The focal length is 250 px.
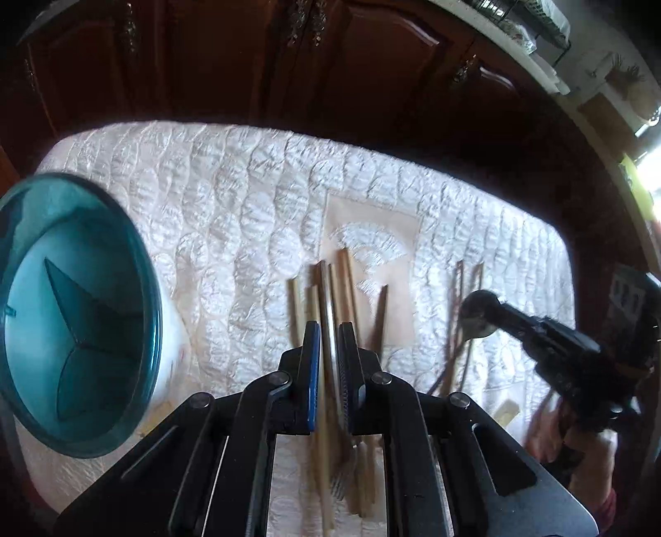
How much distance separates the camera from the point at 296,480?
0.154 metres

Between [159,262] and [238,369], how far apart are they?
0.112 metres

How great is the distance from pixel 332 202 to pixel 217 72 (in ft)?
1.785

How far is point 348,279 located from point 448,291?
11.9 cm

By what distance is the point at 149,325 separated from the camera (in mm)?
77

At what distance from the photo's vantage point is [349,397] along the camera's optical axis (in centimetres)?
7.5

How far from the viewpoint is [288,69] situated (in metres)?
0.469

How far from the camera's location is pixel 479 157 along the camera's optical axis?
775mm

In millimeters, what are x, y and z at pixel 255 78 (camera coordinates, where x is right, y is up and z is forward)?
(-178, 475, 481)

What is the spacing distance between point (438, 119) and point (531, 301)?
0.614m

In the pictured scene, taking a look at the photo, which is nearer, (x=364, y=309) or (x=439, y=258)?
(x=364, y=309)

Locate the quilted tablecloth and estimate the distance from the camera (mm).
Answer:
(248, 207), 209 mm

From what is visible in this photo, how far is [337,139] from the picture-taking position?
0.716m

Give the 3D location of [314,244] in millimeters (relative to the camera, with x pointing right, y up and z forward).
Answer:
(-11, 23, 229)

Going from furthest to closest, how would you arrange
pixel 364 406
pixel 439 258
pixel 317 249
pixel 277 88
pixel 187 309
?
pixel 277 88
pixel 439 258
pixel 317 249
pixel 187 309
pixel 364 406

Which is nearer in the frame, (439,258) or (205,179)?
(205,179)

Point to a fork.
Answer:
(331, 331)

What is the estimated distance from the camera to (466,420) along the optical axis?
0.181 feet

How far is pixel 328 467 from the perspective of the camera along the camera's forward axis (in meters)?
0.160
